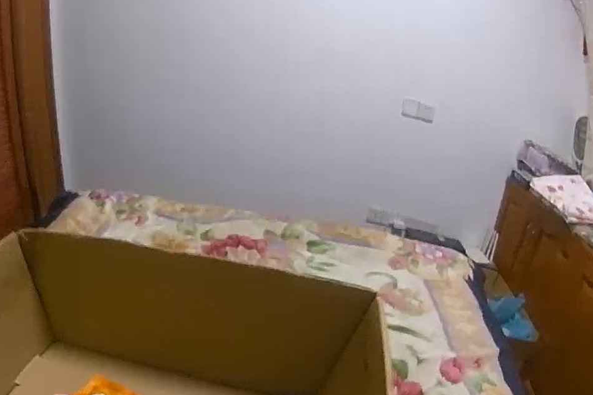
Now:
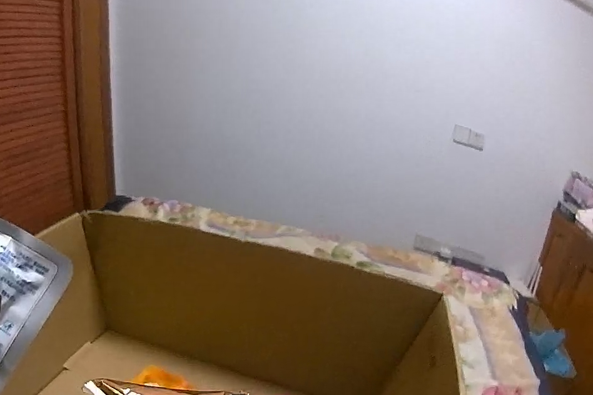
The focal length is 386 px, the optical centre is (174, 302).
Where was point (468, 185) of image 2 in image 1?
[418, 157]
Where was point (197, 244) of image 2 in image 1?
[131, 257]
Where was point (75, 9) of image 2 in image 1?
[13, 7]
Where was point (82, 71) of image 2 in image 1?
[22, 69]
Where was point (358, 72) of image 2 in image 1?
[302, 51]
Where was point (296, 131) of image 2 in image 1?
[242, 113]
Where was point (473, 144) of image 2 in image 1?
[423, 116]
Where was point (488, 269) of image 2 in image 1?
[442, 239]
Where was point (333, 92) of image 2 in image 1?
[278, 72]
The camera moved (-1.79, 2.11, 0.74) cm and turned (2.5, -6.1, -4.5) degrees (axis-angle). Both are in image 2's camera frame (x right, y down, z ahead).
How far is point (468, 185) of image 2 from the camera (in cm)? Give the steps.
In image 1: (418, 157)
Lens distortion: too large to triangulate
Estimated depth ≈ 141.2 cm
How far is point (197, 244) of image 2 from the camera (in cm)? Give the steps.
In image 1: (131, 257)
Lens distortion: small
With the camera's turn undone = (131, 257) rotated by (-2.5, 6.1, 4.5) degrees = (175, 273)
Parallax in y = 273 - 244 = 29 px
Pixels from centre = 273 - 302 = -29 px
Depth = (focal length · move down - pixels from centre · move ahead) / parallax = (386 · 2.11 - (-29) · 0.74) / 29 = (814.46 - (-21.46)) / 29 = 835.92 / 29 = 28.8 cm
